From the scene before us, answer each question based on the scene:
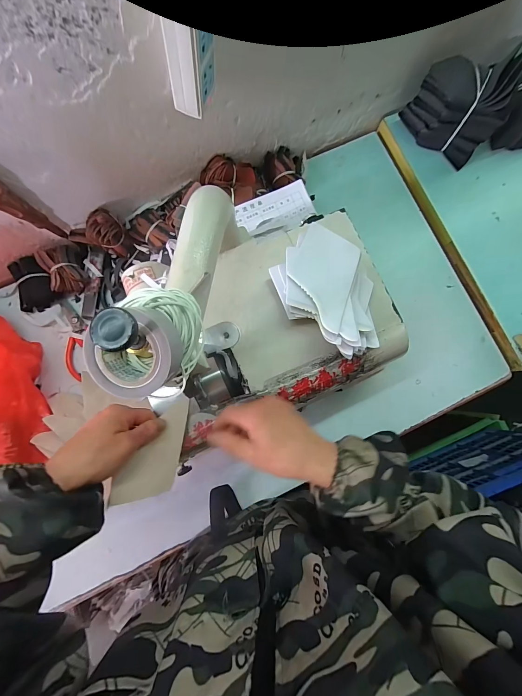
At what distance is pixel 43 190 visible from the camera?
1.341 feet

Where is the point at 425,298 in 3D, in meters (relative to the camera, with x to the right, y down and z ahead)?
(0.302, -0.088, 0.549)

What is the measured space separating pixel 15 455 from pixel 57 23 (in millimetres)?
520

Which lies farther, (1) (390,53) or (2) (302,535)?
(1) (390,53)

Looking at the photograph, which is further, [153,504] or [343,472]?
[153,504]

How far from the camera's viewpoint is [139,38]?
310 millimetres

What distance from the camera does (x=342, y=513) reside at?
26.2 cm

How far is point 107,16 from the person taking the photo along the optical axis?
286 mm

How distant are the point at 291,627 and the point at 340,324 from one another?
286 millimetres

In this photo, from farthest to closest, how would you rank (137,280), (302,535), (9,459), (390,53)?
1. (390,53)
2. (9,459)
3. (137,280)
4. (302,535)

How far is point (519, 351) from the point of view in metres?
0.53

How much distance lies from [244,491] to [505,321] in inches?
22.48

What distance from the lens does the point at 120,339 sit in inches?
5.76

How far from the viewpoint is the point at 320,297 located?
0.35m

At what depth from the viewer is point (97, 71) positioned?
319mm

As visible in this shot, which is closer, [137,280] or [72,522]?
[72,522]

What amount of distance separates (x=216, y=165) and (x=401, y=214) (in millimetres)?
350

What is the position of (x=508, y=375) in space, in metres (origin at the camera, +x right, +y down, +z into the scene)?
(0.441, 0.052, 0.530)

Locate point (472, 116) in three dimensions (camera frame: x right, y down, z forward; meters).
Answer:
(0.348, -0.379, 0.506)

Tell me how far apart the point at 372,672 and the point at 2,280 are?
69.7cm

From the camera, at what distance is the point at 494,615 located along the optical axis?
0.637 feet

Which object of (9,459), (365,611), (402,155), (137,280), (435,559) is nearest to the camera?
(365,611)

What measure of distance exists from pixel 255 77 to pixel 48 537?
1.861ft
